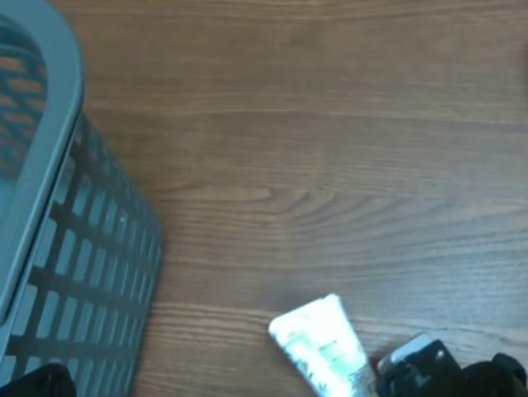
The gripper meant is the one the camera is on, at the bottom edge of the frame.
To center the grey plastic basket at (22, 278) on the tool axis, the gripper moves 14.9 cm left and 6.3 cm down.
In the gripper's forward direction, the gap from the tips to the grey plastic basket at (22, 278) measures 13.3 cm.
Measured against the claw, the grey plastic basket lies left.
